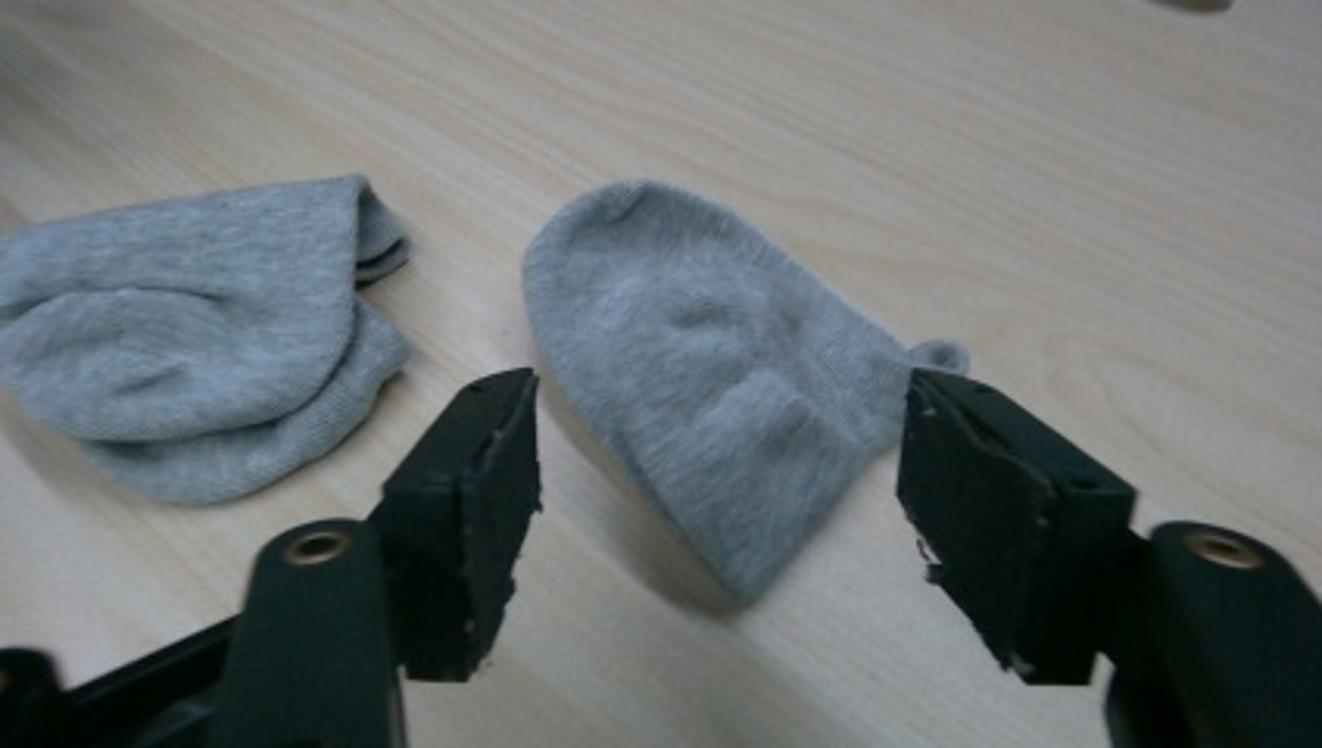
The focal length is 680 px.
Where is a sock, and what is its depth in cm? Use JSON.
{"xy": [731, 381], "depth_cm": 13.9}
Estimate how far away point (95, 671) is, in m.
0.12
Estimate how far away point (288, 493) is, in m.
0.15
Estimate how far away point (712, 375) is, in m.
0.14
